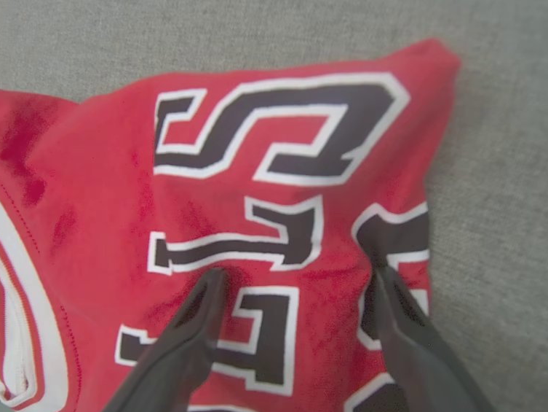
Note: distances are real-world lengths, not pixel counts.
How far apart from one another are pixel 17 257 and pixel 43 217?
1.9 cm

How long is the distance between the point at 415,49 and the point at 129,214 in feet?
0.326

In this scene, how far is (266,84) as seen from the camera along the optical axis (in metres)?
0.086

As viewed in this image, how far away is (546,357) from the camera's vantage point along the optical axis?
0.071 m

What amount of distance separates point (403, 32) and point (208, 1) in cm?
7.9

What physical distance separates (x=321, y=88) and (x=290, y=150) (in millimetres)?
15

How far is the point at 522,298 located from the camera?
75mm

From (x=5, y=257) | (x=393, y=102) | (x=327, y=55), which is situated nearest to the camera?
(x=393, y=102)

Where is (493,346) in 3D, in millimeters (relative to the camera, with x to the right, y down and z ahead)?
(51, 32, 77)

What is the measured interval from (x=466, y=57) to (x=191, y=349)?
92mm

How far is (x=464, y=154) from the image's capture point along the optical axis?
0.085m

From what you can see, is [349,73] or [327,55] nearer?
[349,73]

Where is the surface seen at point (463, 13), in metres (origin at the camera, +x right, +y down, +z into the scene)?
(0.046, -0.046, 0.088)

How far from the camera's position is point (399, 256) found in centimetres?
9.0

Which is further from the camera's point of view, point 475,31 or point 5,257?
point 5,257

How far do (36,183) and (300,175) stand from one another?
0.365 ft

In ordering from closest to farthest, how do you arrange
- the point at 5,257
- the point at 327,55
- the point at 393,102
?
1. the point at 393,102
2. the point at 327,55
3. the point at 5,257

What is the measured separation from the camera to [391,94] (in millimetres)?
77

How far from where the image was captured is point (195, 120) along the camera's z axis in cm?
9.5

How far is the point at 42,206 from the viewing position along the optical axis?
13.7 cm

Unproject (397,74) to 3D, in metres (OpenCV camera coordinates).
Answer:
(0.026, -0.027, 0.077)

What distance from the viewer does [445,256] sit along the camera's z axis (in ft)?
0.281

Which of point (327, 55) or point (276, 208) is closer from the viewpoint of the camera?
point (276, 208)
